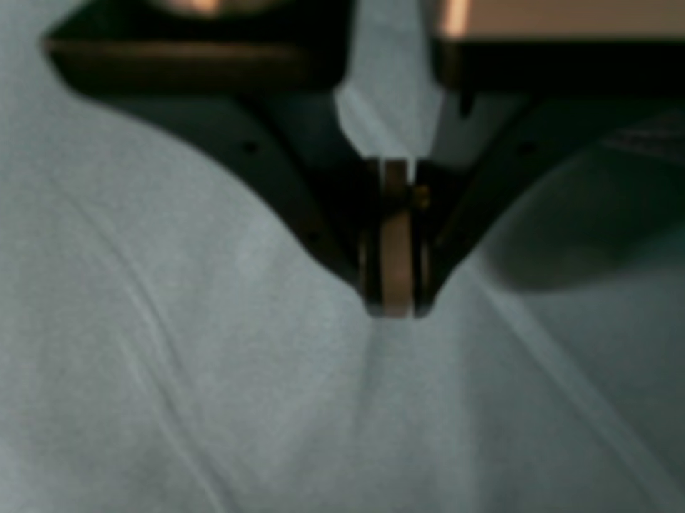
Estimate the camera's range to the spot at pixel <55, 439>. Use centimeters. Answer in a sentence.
From the lens, the spot at pixel <55, 439> is about 19.1cm away.
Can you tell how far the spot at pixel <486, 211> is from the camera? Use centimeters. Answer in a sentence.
The range from the camera to the spot at pixel <486, 211> is 6.6cm.
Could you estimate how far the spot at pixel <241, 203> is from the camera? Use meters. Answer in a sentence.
The spot at pixel <241, 203> is at a depth of 0.165m.
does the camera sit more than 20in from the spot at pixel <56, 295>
No
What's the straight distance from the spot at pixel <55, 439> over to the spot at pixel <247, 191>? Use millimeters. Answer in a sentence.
The spot at pixel <55, 439> and the spot at pixel <247, 191> sit about 145mm from each other.
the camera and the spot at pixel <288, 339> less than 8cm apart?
No
